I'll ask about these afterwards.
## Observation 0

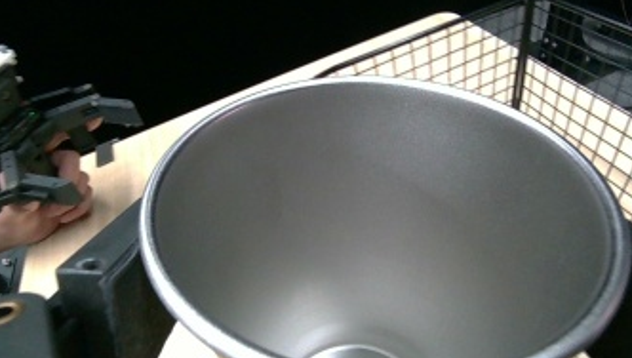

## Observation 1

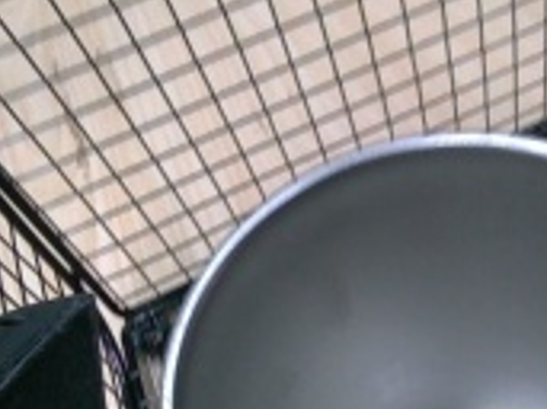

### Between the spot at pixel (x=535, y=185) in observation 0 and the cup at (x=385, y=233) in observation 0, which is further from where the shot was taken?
cup at (x=385, y=233) in observation 0

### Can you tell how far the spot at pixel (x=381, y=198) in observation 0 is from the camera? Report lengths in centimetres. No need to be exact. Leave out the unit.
12

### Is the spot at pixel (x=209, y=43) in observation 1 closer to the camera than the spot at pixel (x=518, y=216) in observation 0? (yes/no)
No.

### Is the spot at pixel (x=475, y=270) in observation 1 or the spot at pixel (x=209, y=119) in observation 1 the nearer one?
spot at pixel (x=475, y=270) in observation 1

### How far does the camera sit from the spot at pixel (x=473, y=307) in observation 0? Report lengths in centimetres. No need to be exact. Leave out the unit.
10

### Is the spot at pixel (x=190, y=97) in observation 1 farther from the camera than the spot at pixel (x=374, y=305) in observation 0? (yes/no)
Yes.

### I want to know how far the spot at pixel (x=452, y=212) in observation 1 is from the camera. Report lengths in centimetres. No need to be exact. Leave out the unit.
13

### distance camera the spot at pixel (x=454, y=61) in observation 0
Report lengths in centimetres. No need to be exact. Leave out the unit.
50

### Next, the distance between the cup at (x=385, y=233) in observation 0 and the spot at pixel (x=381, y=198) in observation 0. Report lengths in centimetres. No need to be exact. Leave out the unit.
1

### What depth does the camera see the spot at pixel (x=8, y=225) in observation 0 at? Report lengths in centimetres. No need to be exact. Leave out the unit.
39

